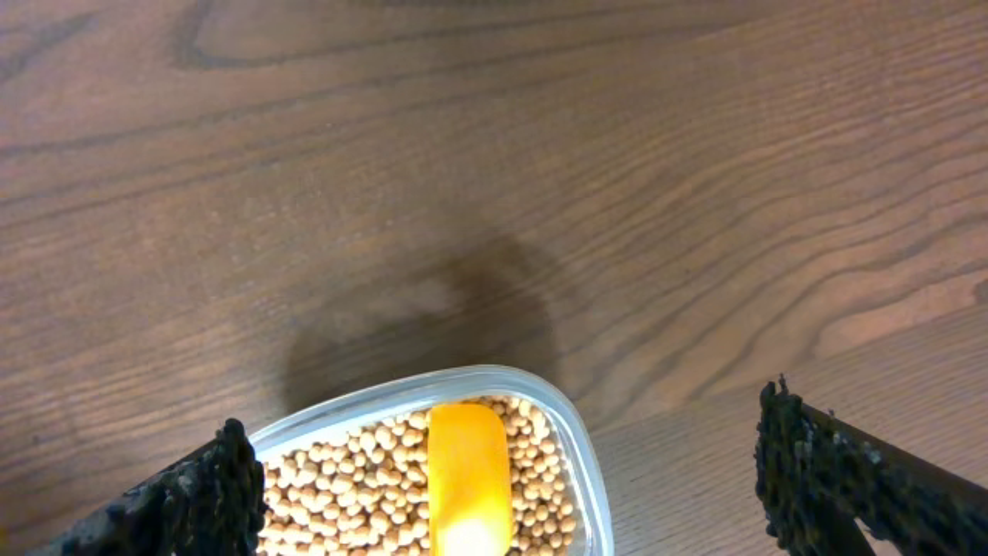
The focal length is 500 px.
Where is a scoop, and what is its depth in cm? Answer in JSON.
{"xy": [471, 516], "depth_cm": 17.8}
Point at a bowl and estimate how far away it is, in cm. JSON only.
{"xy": [409, 394], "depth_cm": 20.1}
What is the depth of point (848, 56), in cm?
28.3
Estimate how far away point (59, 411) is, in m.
0.254
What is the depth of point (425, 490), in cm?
21.5
